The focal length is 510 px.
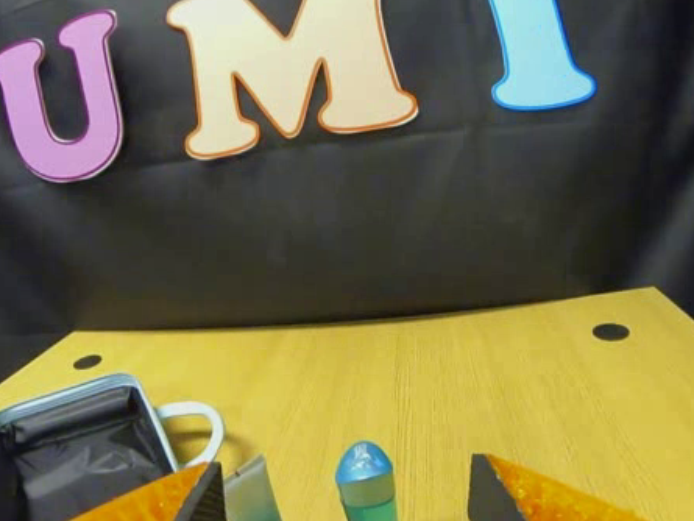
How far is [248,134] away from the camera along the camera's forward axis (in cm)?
76.1

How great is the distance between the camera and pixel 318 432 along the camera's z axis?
0.552m

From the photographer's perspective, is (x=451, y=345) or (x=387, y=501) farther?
(x=451, y=345)

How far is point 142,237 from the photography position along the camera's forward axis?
82.8 cm

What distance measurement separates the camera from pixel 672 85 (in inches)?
27.38

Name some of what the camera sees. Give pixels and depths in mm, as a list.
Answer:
- teal tube [256,512]: 322 mm
- blue-green bottle [370,503]: 301 mm

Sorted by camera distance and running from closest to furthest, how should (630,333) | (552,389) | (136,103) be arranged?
(552,389) → (630,333) → (136,103)

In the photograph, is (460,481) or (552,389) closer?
(460,481)

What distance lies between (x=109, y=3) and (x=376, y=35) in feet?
1.590

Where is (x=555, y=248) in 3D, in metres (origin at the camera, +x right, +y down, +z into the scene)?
(0.345, -0.021, 0.783)

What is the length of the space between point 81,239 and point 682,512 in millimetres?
990

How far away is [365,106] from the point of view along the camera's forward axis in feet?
2.445

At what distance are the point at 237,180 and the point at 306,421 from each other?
0.438 m

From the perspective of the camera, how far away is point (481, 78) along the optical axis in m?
0.726

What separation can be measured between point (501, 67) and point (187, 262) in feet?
2.090

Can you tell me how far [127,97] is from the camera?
75.7cm

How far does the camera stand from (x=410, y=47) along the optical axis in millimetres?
727

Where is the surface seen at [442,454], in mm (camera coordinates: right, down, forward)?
(100, 231, 487)
